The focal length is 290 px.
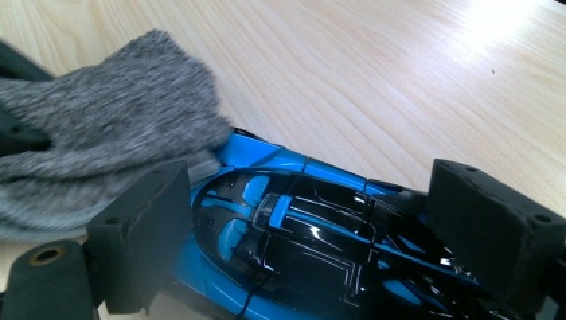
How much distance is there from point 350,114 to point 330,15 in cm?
10.3

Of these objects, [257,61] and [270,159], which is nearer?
[270,159]

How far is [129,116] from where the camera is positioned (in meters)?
0.115

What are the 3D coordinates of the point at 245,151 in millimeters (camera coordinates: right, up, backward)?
(-15, 3, -115)

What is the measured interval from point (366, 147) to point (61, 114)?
5.27 inches

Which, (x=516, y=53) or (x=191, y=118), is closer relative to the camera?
(x=191, y=118)

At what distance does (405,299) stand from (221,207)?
63 mm

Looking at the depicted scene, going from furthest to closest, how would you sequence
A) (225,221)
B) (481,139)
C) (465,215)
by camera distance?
1. (481,139)
2. (225,221)
3. (465,215)

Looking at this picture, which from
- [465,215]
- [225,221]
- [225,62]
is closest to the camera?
[465,215]

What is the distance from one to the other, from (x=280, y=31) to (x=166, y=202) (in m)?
0.171

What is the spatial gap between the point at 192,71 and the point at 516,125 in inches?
6.87

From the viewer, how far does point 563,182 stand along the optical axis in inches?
5.55

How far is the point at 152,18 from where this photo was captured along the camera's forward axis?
8.48 inches

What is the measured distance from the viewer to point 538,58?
0.648 feet

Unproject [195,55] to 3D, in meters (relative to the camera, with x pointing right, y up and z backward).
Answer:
(-0.057, 0.068, -0.190)

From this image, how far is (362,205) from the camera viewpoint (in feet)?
0.314

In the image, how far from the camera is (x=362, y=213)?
9.4 cm

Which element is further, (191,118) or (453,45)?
(453,45)

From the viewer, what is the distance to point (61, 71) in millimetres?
180

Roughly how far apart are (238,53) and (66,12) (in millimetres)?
141

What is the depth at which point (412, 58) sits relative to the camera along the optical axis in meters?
0.193

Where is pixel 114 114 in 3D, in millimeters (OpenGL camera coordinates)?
(-66, 18, -114)

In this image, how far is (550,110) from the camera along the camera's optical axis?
0.169m
